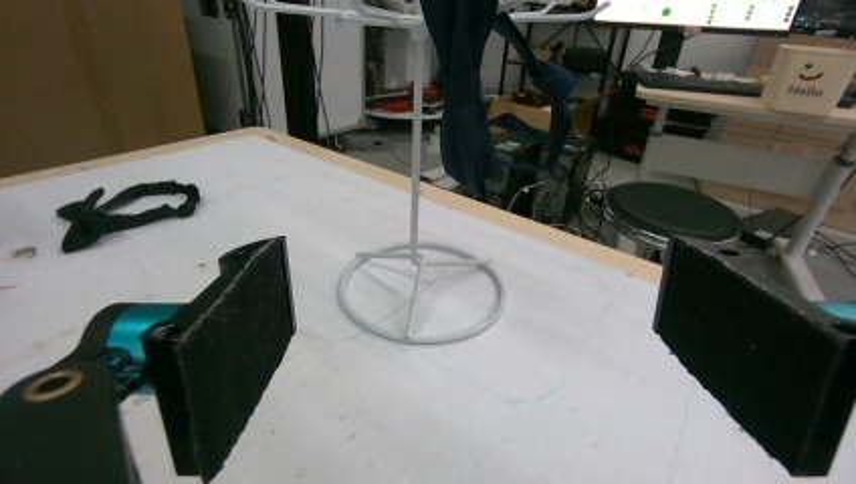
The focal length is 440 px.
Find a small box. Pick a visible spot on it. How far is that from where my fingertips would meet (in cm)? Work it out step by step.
Where the fingertips would meet: at (462, 266), depth ≈ 11.2 cm
Small box: at (812, 71), depth ≈ 104.2 cm
Ahead = object depth - fingertip depth = 104.2 - 11.2 = 93.0 cm
Right of the fingertips ≈ 90.9 cm
Down from the fingertips ≈ -41.2 cm
Total distance = √(ahead² + right² + down²) = √(93.0² + 90.9² + (-41.2)²) = 136.4 cm
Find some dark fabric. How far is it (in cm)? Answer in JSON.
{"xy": [93, 222], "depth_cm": 39.9}
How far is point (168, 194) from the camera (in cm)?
49.8
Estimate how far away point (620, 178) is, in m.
2.41
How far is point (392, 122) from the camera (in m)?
3.08
